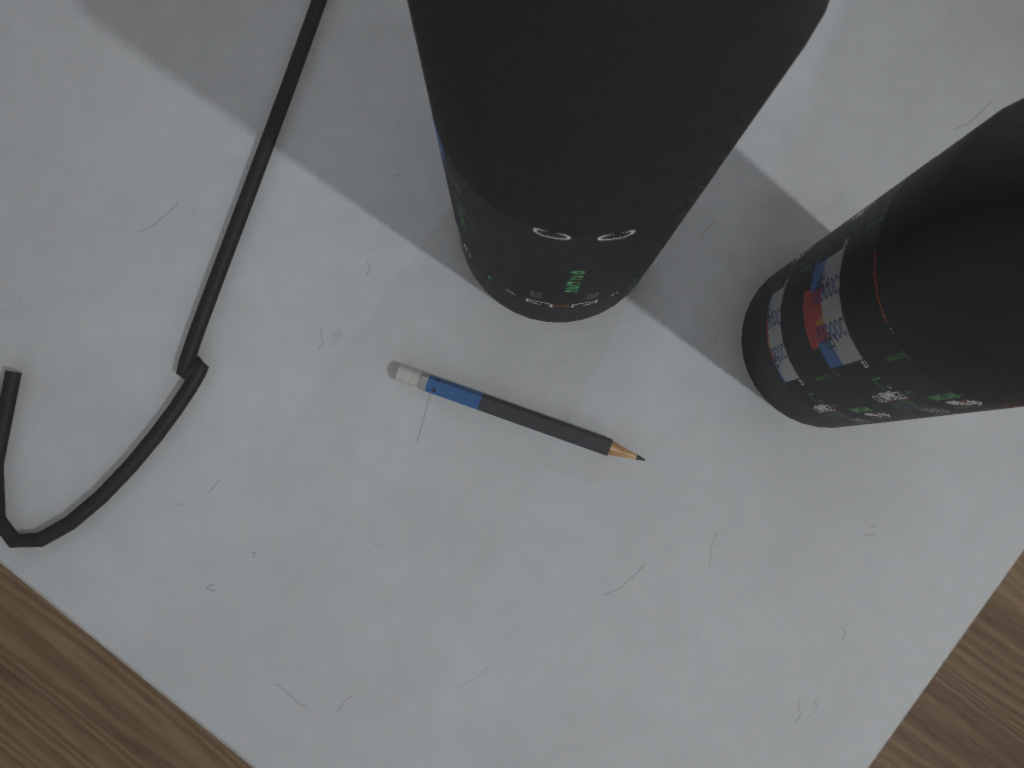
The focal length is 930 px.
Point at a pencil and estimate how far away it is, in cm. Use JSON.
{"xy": [512, 412], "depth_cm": 39.8}
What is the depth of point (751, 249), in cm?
41.2
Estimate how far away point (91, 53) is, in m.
0.419
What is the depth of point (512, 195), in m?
0.234
